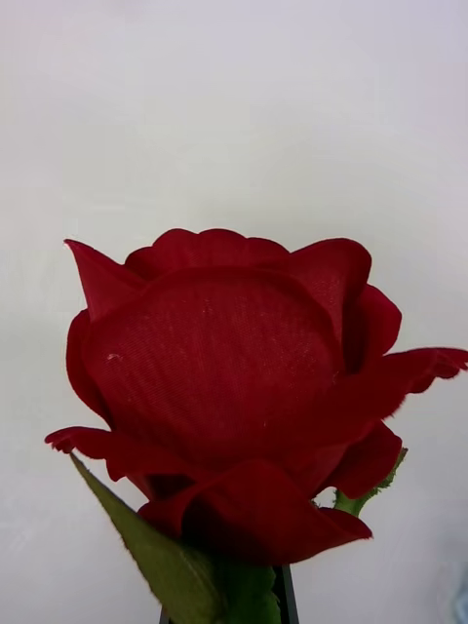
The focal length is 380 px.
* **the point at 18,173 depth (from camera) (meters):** 0.20
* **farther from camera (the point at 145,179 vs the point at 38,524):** point at 145,179
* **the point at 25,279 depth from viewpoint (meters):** 0.19
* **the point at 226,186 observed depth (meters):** 0.22
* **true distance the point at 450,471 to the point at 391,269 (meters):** 0.12
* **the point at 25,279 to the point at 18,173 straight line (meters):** 0.06
